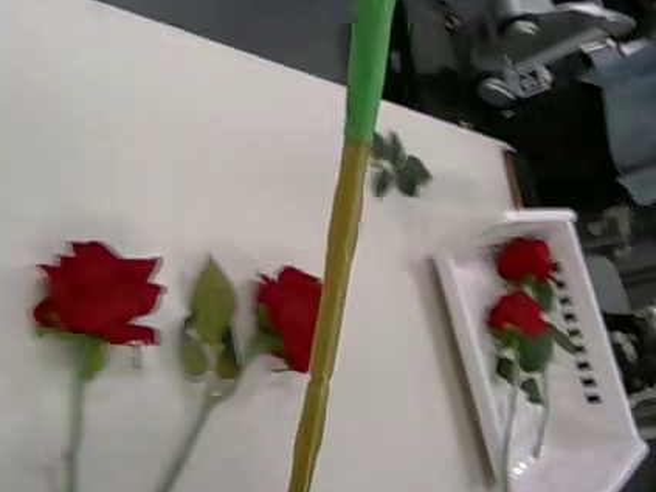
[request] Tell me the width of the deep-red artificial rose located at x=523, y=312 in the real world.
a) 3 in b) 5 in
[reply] a
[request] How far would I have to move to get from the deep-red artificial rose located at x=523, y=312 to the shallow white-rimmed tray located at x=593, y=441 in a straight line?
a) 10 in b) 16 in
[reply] a
